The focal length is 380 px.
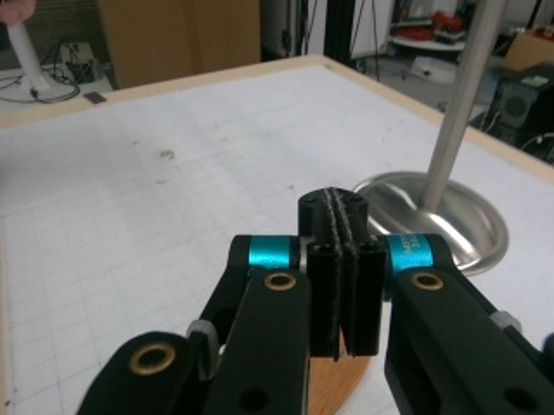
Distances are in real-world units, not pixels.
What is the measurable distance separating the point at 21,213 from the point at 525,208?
48.6 cm

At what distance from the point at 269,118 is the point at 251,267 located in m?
0.455

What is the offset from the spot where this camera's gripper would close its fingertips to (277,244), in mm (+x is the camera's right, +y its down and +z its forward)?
(-13, 2, -28)

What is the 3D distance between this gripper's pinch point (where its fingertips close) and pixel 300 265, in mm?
33

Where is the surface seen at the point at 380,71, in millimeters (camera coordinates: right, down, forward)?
(685, -901, 2462)

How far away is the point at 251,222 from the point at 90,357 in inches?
6.44

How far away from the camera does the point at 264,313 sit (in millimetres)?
60

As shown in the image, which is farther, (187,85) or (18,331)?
(187,85)

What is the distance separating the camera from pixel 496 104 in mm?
1505

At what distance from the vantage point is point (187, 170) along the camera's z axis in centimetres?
41.5

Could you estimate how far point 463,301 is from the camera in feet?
0.201

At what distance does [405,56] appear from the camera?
8.838 ft

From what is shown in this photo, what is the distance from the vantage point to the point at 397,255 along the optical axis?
0.255 feet

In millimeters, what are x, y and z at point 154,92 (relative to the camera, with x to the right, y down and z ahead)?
(-197, -187, 617)

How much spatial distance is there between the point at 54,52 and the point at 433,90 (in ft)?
7.388

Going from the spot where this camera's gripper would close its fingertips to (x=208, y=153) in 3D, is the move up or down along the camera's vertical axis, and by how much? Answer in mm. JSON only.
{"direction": "up", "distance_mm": 70}

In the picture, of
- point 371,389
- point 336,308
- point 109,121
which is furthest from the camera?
point 109,121

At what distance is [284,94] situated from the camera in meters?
0.580

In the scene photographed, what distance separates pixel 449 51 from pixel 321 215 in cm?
288.4

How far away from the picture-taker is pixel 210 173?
411 mm

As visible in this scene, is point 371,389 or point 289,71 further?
point 289,71

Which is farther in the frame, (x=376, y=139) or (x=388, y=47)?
(x=388, y=47)

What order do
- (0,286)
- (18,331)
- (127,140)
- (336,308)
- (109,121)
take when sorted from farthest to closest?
(109,121), (127,140), (0,286), (18,331), (336,308)

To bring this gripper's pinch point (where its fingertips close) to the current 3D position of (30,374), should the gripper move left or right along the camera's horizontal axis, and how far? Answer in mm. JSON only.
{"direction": "left", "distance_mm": 167}

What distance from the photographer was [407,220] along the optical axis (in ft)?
1.116

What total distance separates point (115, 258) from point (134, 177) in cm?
11.9

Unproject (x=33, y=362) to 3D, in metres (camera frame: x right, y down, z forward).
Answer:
(-0.156, 0.100, 0.246)
